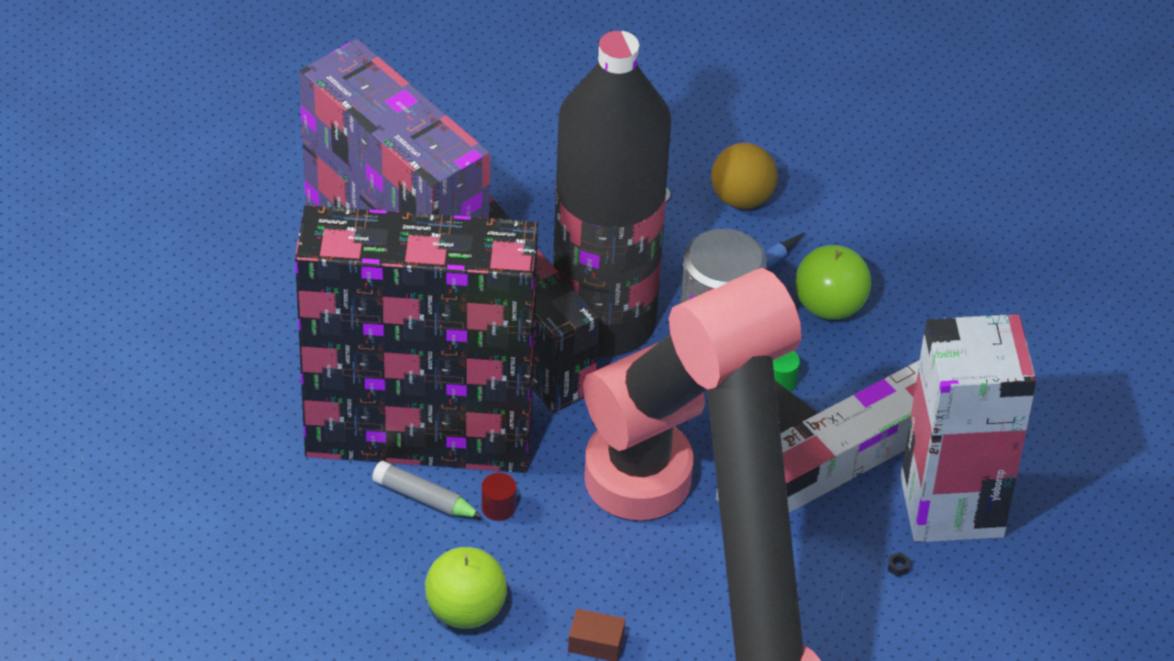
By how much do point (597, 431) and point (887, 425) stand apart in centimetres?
23.0

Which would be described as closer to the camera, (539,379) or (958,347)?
(958,347)

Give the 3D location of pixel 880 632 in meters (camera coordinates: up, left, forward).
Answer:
(-0.232, -0.225, 2.501)

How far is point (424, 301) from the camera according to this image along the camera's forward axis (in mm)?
2449

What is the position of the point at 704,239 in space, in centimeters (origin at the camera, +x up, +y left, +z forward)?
(7.3, -9.4, 260.3)

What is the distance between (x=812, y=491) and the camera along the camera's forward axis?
2.575m

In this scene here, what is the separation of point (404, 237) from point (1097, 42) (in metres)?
0.809

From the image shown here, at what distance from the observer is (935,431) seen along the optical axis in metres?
2.457

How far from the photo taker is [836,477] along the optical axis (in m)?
2.583

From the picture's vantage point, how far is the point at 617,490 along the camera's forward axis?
2543 mm

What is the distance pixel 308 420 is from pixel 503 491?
164 mm

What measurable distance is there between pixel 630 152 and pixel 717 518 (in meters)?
0.300

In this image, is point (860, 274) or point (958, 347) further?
point (860, 274)

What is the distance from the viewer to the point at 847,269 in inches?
105.37

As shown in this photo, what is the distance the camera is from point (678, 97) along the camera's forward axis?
2.883m

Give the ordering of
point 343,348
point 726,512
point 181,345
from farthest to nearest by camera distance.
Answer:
point 181,345, point 343,348, point 726,512

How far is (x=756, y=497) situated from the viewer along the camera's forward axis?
7.538ft
